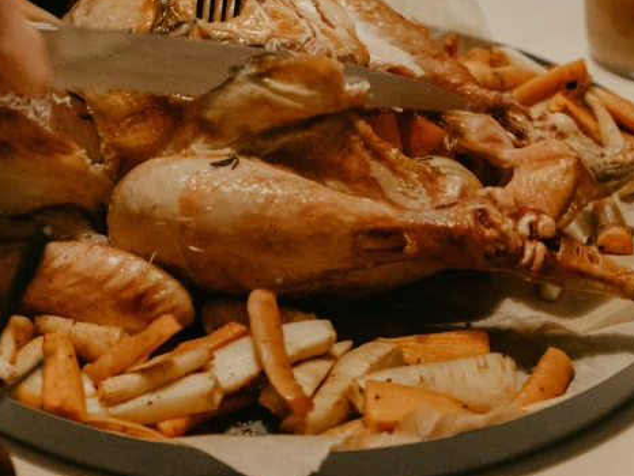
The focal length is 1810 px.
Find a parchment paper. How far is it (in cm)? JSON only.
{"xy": [436, 295], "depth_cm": 87.3}
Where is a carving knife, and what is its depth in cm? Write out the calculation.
Pixel: (197, 68)
Opposite edges: (48, 51), (463, 98)
Span in pixels = √((463 − 48)² + (98 − 51)²) = 418 px
Real span ≈ 19.1 cm
Distance from the camera = focal length × real span / span in pixels = 1810 × 19.1 / 418 = 82.7 cm
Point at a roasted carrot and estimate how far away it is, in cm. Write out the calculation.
Pixel: (275, 350)
Opposite edges: (255, 290), (298, 415)
Span in pixels = √((298 − 255)² + (415 − 290)²) = 132 px
Real span ≈ 5.7 cm
Distance from the camera = focal length × real span / span in pixels = 1810 × 5.7 / 132 = 78.2 cm
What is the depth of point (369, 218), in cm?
82.3
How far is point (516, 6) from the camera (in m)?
1.169
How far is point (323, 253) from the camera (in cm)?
82.4
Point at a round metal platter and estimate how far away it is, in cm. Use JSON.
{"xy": [339, 461], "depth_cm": 74.3}
